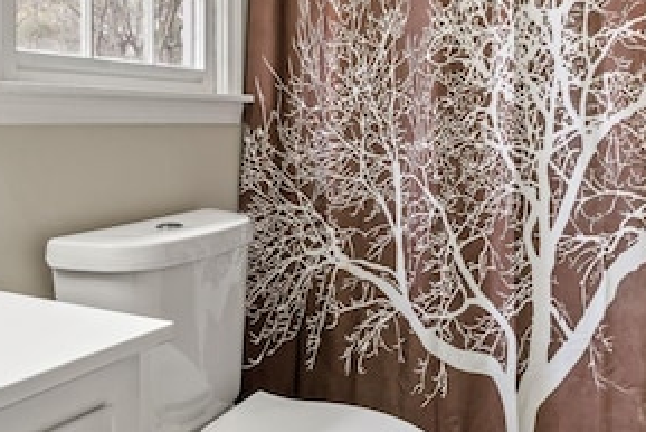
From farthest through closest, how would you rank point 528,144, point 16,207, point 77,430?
point 528,144, point 16,207, point 77,430

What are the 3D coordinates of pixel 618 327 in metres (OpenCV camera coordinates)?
(0.66, 0.25, 1.46)

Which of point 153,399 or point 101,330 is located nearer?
point 101,330

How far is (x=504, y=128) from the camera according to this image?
59.7 inches

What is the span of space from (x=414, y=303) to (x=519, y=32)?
0.73 m

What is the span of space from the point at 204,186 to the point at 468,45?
0.75 metres

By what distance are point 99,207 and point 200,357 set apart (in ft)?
1.25

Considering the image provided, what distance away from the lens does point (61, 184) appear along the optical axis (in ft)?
4.40

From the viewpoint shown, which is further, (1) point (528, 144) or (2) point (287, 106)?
(2) point (287, 106)

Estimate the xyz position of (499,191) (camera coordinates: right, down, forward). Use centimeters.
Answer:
(42, -6, 154)

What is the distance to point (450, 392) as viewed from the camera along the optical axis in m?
1.70

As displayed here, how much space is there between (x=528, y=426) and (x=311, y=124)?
0.93m

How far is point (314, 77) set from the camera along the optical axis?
1740mm

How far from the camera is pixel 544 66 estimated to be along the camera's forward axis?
146cm

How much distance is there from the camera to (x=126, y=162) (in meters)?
1.47

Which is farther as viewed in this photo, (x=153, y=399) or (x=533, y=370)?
(x=533, y=370)

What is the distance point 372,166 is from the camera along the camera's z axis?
5.61 ft

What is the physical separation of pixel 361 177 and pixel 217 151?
384 millimetres

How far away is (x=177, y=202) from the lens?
161 cm

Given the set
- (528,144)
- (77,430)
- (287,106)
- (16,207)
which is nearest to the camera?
(77,430)

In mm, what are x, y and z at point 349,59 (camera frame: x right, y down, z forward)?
(74, -419, 1696)

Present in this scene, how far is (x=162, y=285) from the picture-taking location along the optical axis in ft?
4.19

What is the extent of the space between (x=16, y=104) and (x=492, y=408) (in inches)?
49.9
